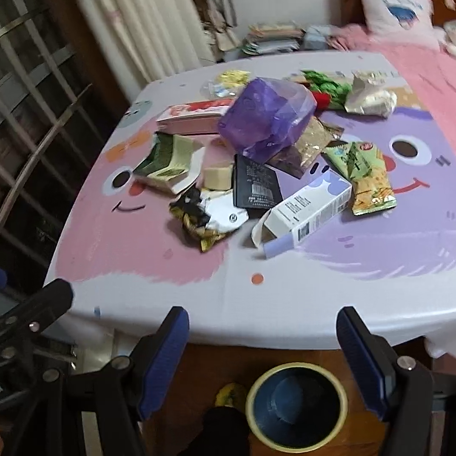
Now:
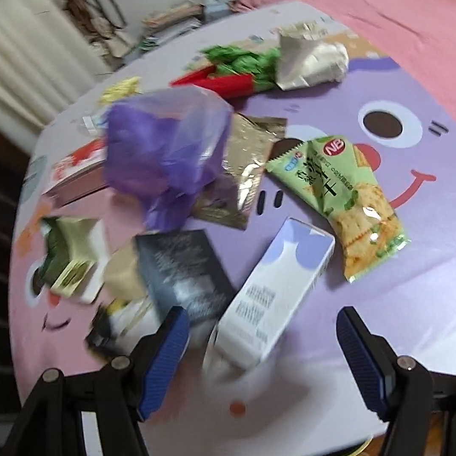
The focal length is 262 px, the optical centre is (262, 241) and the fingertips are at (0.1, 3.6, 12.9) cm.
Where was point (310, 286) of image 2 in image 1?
[331, 204]
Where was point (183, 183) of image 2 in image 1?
[280, 132]
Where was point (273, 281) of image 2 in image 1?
[311, 196]
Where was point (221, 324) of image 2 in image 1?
[274, 208]
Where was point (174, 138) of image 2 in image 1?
[282, 107]
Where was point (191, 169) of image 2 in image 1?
[287, 125]
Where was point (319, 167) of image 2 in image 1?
[354, 155]
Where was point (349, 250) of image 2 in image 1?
[358, 196]
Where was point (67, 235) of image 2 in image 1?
[174, 149]
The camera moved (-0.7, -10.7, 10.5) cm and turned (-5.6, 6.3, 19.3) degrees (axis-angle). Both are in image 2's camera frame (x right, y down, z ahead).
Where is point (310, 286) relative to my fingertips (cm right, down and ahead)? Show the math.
Match in image 1: (331, 204)
Lens distortion: small
With the camera's turn undone = (331, 204) rotated by (5.6, -6.3, -19.3) degrees = (282, 163)
Shift in y = 163 - 286 = -123 px
Pixels from centre = 163 - 241 = -78 px
Depth = (focal length * move down - pixels from centre * move ahead) / shift = (262 * (-10.7) - (-78) * 10.5) / (-123) = (-2803.4 - (-819)) / (-123) = -1984.4 / (-123) = 16.1 cm
Right of the camera ~ 3.1 cm
Down from the camera ~ 2.9 cm
From the fingertips = (right, down, depth) - fingertips = (3.1, 2.9, 16.1) - (0.1, 3.6, 12.9) = (3.0, -0.7, 3.2) cm
If I closed now, would that point be between the fingertips? no
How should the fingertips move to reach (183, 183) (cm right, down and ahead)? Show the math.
Match in image 1: (280, 132)
Lens distortion: too large to triangulate
Depth ~ 15.2 cm
Right of the camera ~ -4.8 cm
Down from the camera ~ -3.5 cm
From the fingertips = (right, down, depth) - fingertips = (-4.8, -3.5, 15.2) - (0.1, 3.6, 12.9) = (-4.9, -7.1, 2.3) cm
If I closed now, would that point be between the fingertips? no
